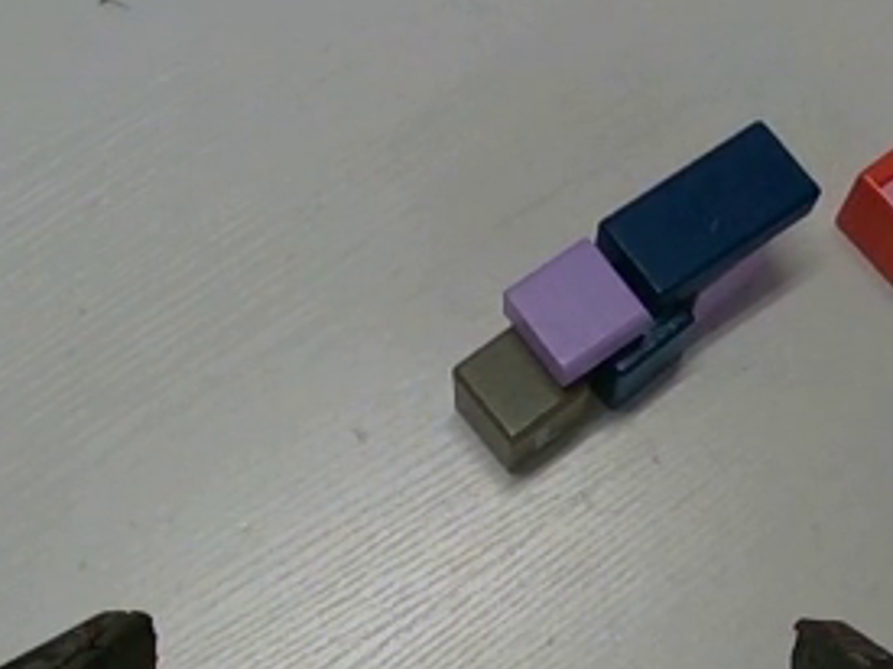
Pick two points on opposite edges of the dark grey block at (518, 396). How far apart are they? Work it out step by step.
True span ≈ 3.4 cm
Endpoints: (480, 349), (554, 440)
Apparent span = √((554 − 480)² + (440 − 349)²) = 117 px
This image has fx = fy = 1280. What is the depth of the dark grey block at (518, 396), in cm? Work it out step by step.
Depth = focal length × true span ÷ apparent span = 1280 × 3.4 ÷ 117 = 37.2 cm
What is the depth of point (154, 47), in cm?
42.7
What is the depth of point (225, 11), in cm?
43.1
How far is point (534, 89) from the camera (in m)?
0.424
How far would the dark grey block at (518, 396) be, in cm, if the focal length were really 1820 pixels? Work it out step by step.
Depth = focal length × true span ÷ apparent span = 1820 × 3.4 ÷ 117 = 52.9 cm
